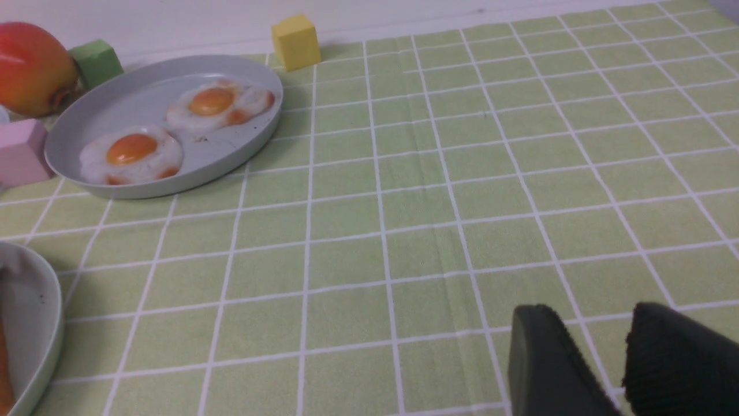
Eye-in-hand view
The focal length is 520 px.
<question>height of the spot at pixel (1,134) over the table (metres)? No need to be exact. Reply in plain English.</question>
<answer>It's 0.04 metres up.</answer>
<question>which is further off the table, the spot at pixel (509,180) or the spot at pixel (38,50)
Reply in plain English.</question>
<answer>The spot at pixel (38,50) is higher.</answer>
